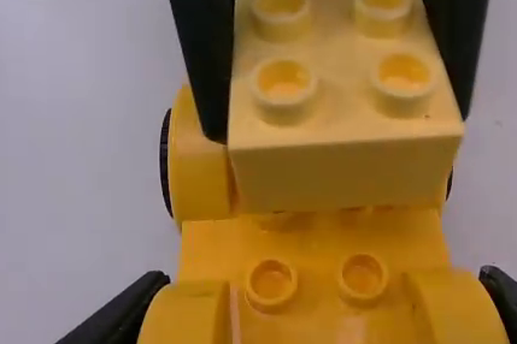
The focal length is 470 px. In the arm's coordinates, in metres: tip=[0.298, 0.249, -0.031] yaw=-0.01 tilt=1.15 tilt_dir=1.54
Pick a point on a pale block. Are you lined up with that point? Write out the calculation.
Pale block: at (341, 160)
Spot straight below the gripper: (321, 296)
Offset right in the picture ≈ 0.002 m
Offset up in the picture ≈ 0.007 m
Picture right, in the arm's axes = (cos(yaw), sin(yaw)) = (cos(-0.01), sin(-0.01)) = (1.000, -0.010)
Picture up, in the arm's axes = (-sin(yaw), cos(yaw)) = (0.010, 1.000)
Move = offset right · picture right + offset up · picture up = 0.002 · (1.000, -0.010) + 0.007 · (0.010, 1.000) = (0.002, 0.007) m
New position = tip + move = (0.298, 0.249) + (0.002, 0.007) = (0.300, 0.256) m
Length of the move = √(0.002² + 0.007²) = 0.007 m
Lined up (within 0.02 m)? 0.007 < 0.02, so yes
